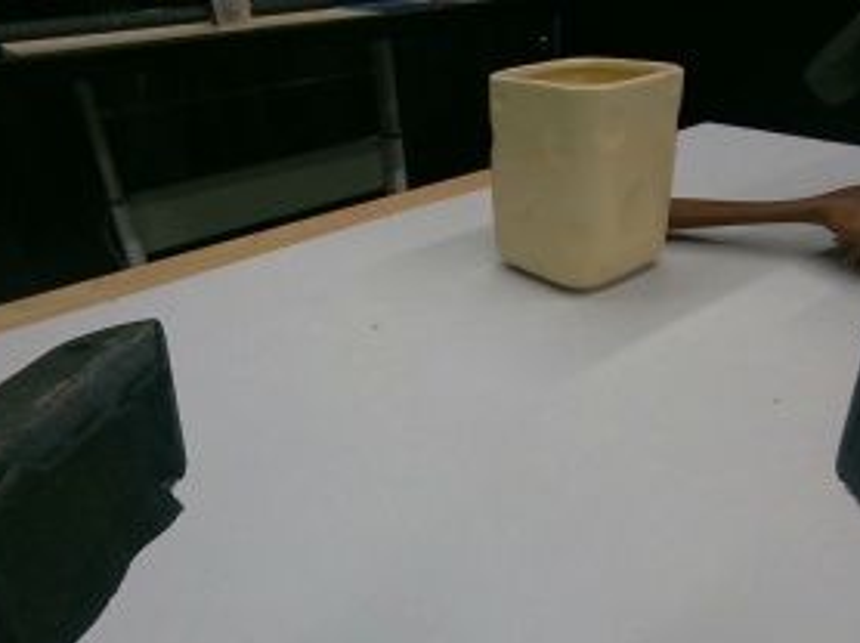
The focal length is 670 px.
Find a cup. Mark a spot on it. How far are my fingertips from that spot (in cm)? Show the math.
Where the fingertips would meet: at (524, 383), depth ≈ 11.2 cm
Cup: at (586, 109), depth ≈ 31.9 cm
Ahead = object depth − fingertip depth = 31.9 − 11.2 = 20.7 cm
Right of the fingertips ≈ 4.8 cm
Down from the fingertips ≈ -12.7 cm
Distance = √(ahead² + right² + down²) = √(20.7² + 4.8² + (-12.7)²) = 24.8 cm
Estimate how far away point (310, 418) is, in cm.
28.9
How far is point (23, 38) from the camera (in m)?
1.22
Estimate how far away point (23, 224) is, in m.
1.47
